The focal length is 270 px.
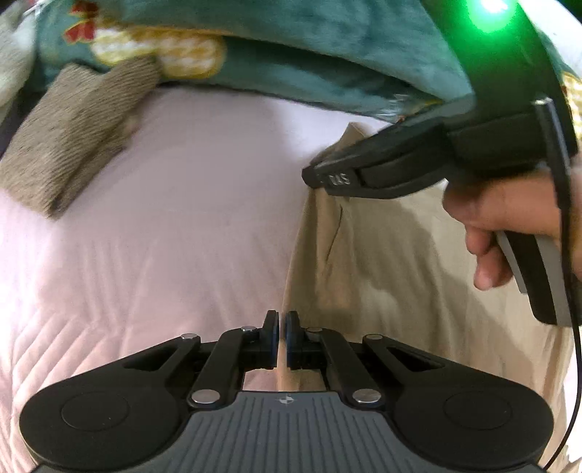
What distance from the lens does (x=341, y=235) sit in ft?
0.820

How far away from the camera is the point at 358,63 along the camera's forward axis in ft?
0.837

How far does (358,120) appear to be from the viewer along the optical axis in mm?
336

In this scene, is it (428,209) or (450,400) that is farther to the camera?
(428,209)

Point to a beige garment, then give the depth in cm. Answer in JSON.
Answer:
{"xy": [382, 262], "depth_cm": 25.1}

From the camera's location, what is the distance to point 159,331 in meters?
0.196

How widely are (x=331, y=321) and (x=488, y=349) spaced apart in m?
0.189

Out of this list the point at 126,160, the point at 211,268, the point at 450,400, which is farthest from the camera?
the point at 126,160

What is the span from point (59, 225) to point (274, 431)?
0.304 metres

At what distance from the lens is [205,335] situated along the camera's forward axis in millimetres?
201

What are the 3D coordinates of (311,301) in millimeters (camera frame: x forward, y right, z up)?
(225, 20, -47)

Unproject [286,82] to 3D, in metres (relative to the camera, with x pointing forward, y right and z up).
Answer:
(0.297, -0.002, 0.202)

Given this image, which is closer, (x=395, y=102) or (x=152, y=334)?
(x=152, y=334)

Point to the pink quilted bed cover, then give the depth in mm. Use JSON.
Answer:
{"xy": [163, 218], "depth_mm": 240}

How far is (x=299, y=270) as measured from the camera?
0.232 meters

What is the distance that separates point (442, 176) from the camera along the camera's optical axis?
0.080 meters

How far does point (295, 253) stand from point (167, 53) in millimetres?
294

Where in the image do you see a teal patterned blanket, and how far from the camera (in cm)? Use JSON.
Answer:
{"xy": [291, 47], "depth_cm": 25.4}

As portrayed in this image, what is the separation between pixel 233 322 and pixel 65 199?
22.8cm

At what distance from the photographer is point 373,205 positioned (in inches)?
10.82
